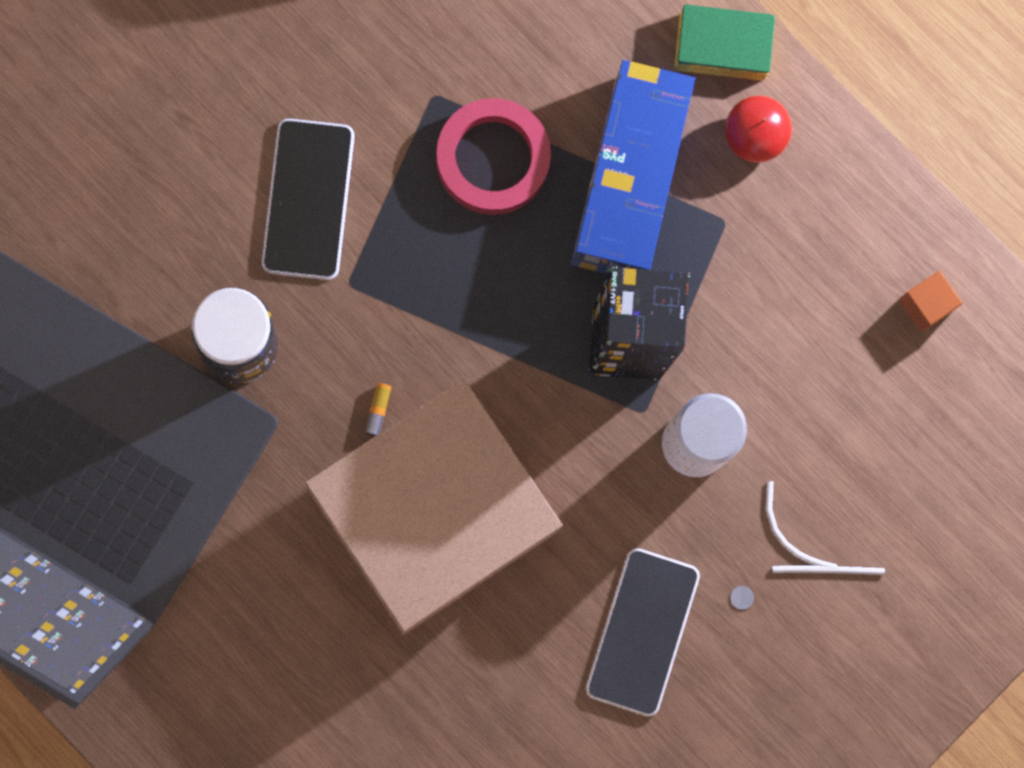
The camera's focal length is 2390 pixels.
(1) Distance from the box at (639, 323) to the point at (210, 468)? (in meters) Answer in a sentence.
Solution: distance from the point at (210, 468) to the box at (639, 323) is roughly 0.45 m
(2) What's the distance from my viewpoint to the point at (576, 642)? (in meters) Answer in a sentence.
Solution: Relative to the camera, the point at (576, 642) sits at a depth of 2.29 m.
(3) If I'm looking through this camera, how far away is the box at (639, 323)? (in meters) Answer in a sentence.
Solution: Measured from the camera, the box at (639, 323) is 2.14 m away.
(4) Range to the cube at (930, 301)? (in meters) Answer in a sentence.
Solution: From where the picture was taken, the cube at (930, 301) is about 2.32 m away.
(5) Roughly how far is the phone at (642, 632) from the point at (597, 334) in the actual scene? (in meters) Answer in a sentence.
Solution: A straight line from the phone at (642, 632) to the point at (597, 334) would be 0.29 m long.
